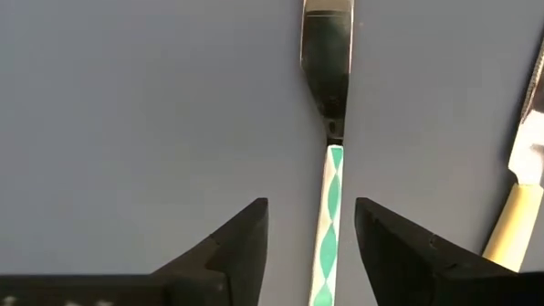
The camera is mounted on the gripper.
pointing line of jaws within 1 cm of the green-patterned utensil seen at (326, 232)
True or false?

False

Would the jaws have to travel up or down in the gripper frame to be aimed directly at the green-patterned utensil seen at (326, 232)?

down

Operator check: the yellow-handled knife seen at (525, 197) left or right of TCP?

right

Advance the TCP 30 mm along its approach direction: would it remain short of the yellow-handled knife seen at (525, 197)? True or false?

False

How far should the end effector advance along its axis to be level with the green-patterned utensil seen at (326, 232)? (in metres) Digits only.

0.024

